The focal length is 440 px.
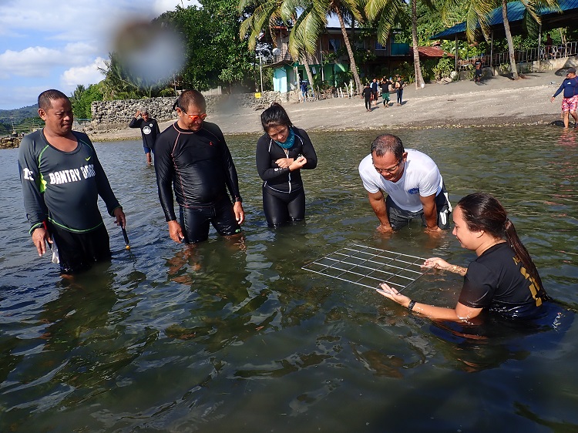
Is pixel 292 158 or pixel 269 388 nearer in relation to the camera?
pixel 269 388

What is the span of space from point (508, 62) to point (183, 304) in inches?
1323

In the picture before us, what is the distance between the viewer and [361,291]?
4.61m

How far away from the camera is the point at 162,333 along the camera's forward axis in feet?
13.6

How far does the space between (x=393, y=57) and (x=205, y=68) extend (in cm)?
1918

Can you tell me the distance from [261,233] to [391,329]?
3.45 m

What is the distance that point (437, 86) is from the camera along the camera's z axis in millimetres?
30469

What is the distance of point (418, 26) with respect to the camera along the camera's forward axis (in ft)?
152

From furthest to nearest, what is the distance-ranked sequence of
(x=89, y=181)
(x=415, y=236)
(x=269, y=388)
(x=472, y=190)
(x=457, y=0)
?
(x=457, y=0) > (x=472, y=190) > (x=415, y=236) > (x=89, y=181) > (x=269, y=388)

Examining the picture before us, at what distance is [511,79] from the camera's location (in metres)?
27.3

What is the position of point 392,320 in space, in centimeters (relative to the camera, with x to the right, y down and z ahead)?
(93, 93, 398)

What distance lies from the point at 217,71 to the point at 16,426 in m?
47.6

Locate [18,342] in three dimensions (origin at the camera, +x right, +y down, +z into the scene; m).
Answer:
(-2.60, 1.21, 4.24)

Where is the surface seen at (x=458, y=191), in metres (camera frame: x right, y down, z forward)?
(3.17, -0.47, 8.27)

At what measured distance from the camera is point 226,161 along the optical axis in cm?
586

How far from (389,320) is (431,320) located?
0.36 metres

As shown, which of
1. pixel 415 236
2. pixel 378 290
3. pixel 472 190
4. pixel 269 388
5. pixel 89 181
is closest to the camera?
pixel 269 388

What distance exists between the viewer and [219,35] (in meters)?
46.1

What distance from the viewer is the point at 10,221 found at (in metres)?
10.2

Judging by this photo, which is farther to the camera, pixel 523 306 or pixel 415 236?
pixel 415 236

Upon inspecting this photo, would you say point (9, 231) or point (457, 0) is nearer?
point (9, 231)

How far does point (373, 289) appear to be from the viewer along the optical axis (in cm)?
462

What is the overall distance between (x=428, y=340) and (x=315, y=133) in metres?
21.5
